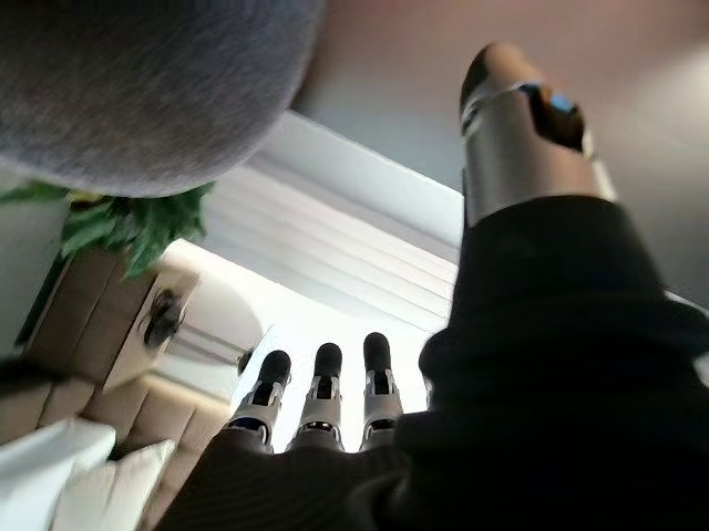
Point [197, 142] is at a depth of 1.5 feet.
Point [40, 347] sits 4.0 feet from the camera.
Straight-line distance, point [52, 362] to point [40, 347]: 0.2 feet.
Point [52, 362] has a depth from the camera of 4.0 feet.
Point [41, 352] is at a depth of 4.0 feet.
